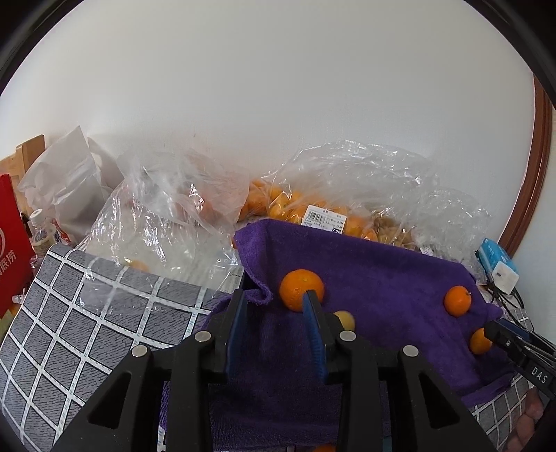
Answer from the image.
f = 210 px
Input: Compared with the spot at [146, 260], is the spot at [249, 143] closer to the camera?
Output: no
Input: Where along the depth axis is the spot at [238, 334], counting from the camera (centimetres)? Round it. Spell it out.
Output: nine centimetres
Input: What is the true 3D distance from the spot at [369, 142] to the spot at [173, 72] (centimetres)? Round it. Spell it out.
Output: thirty-nine centimetres
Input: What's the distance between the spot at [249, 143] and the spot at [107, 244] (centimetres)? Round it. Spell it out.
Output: twenty-eight centimetres
